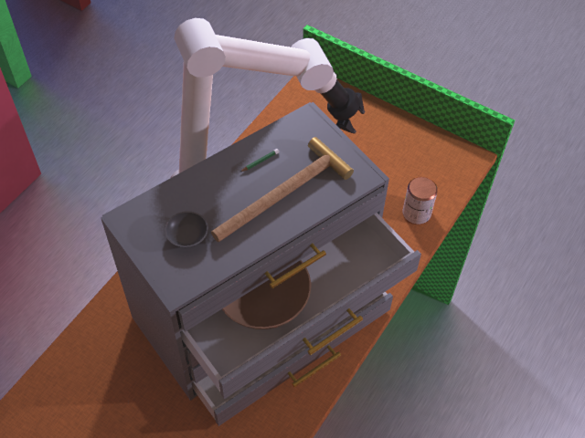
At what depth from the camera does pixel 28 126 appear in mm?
3393

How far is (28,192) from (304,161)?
6.005ft

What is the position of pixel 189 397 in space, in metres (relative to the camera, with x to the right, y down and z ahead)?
(-0.227, 0.394, 1.829)

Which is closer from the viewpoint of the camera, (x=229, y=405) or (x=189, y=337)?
(x=189, y=337)

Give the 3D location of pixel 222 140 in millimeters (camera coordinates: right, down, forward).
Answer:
(-284, -321, 3365)

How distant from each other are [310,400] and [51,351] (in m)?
0.605

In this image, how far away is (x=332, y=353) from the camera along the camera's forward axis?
1.862 metres

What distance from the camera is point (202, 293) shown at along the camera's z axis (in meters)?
1.527

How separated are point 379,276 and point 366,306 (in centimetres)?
32.5

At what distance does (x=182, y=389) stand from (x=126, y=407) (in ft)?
0.418

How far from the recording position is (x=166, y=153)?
332.1 centimetres

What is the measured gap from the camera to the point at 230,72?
140.89 inches

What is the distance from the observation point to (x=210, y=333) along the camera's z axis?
165.3 centimetres

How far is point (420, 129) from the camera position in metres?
2.301

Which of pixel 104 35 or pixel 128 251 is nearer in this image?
pixel 128 251

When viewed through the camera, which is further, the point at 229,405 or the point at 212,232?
the point at 229,405

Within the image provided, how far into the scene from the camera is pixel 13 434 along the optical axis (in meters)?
1.795

